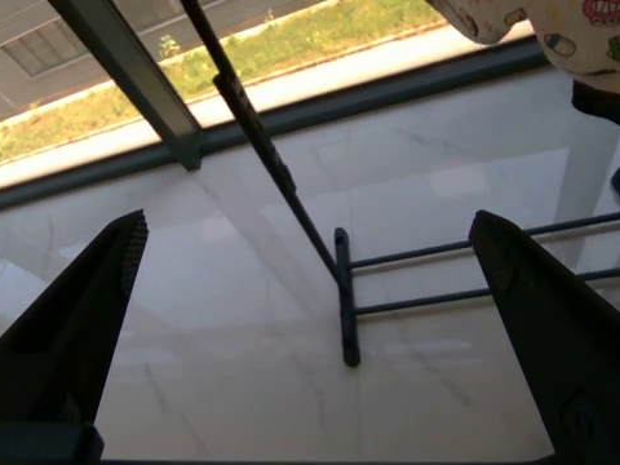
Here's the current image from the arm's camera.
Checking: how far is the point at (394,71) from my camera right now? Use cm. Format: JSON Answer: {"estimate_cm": 153.7}
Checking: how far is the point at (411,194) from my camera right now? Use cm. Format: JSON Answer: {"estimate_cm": 131.5}
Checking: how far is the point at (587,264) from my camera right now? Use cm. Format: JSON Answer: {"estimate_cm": 107.1}
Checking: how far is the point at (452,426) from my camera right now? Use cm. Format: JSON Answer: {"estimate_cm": 94.5}
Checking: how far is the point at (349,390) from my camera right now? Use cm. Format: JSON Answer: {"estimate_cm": 104.1}
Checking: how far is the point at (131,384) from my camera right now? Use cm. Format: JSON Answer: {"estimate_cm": 122.2}
